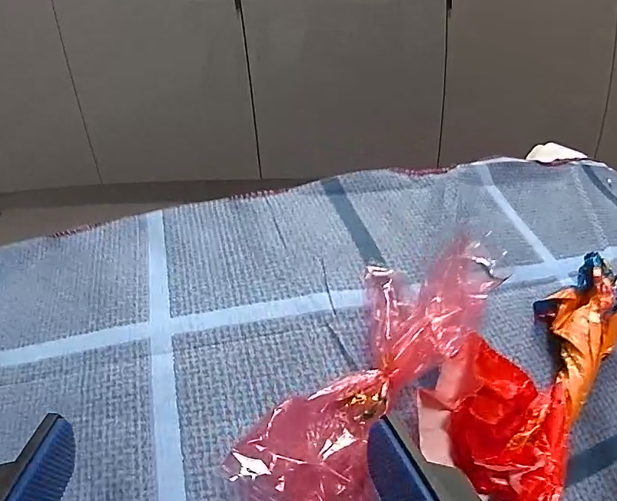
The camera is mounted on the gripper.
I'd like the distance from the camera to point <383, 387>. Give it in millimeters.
146

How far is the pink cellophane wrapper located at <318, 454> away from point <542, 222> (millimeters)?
218

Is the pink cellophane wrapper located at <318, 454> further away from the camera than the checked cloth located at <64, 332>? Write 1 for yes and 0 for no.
0

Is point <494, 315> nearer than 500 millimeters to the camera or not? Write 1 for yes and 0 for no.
1

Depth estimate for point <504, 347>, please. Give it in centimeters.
19.3

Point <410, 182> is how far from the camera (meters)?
0.286

